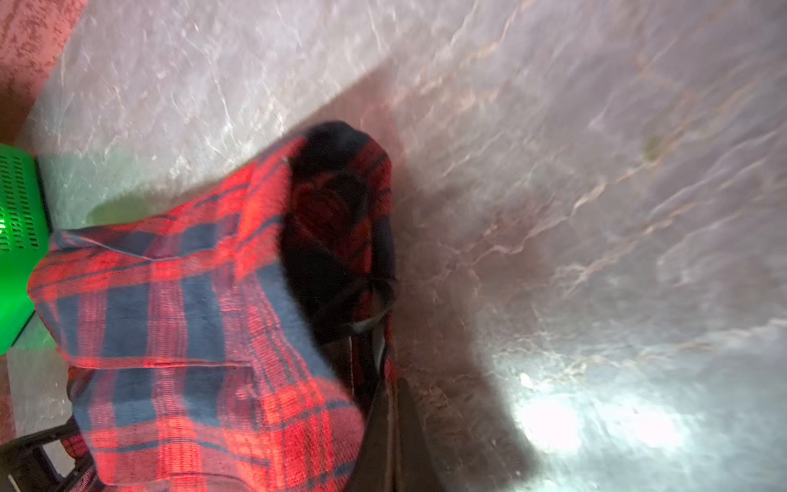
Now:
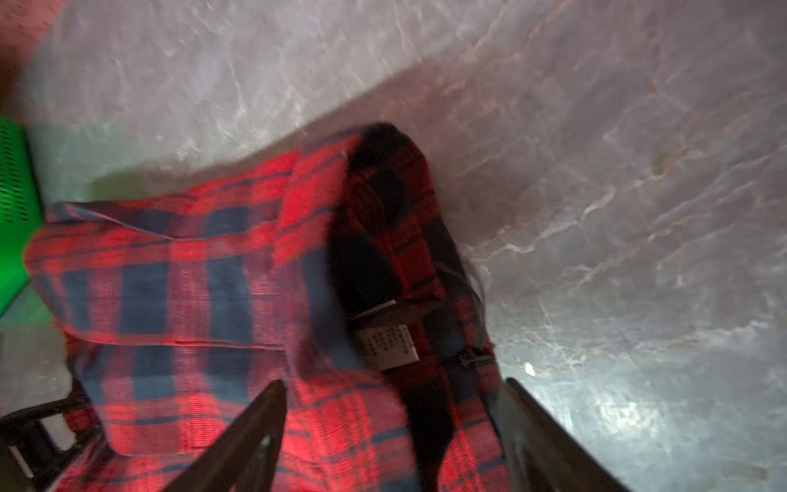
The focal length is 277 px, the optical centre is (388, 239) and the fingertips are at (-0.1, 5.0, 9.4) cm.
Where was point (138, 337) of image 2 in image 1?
[119, 361]
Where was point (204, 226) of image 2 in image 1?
[178, 244]
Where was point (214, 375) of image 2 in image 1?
[190, 396]
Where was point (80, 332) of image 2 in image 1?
[70, 357]
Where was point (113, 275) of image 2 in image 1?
[99, 299]
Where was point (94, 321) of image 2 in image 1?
[82, 346]
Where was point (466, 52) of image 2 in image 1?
[442, 48]
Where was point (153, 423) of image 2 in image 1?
[132, 449]
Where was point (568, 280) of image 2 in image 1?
[562, 281]
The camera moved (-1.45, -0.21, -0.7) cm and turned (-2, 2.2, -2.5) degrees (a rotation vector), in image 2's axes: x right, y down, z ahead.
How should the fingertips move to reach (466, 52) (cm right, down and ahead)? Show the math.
Match in image 1: (442, 48)
Lens distortion: small
Without the rotation = (442, 48) rotated by (2, -2.2, 2.5) degrees = (441, 37)
Disparity in x = 441 - 466 = -25 px
Pixels from centre = 441 - 388 = 53 px
Depth = (focal length * move right - pixels from centre * move ahead) / disparity = (277 * (-1.45) - 53 * (-0.7)) / (-25) = (-401.65 - (-37.1)) / (-25) = -364.55 / (-25) = 14.6 cm
Right of the camera ≈ 4.1 cm
Down from the camera ≈ -9.2 cm
Offset = (right, down, depth) - fingertips = (4.1, -9.2, 14.6) - (-0.1, 5.0, 9.4) = (4.2, -14.2, 5.2) cm
Between the fingers? no
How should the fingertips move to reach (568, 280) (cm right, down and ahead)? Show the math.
Match in image 1: (562, 281)
Lens distortion: small
Without the rotation = (562, 281) rotated by (2, -2.2, 2.5) degrees = (545, 277)
Disparity in x = 545 - 568 = -23 px
Pixels from centre = 545 - 388 = 157 px
Depth = (focal length * move right - pixels from centre * move ahead) / disparity = (277 * (-1.45) - 157 * (-0.7)) / (-23) = (-401.65 - (-109.9)) / (-23) = -291.75 / (-23) = 12.7 cm
Right of the camera = (x - centre x) * depth / focal length = (568 - 388) * 12.7 / 277 = 8.3 cm
Down from the camera = (y - centre y) * depth / focal length = (280 - 239) * 12.7 / 277 = 1.9 cm
Offset = (right, down, depth) - fingertips = (8.3, 1.9, 12.7) - (-0.1, 5.0, 9.4) = (8.4, -3.1, 3.3) cm
Between the fingers? no
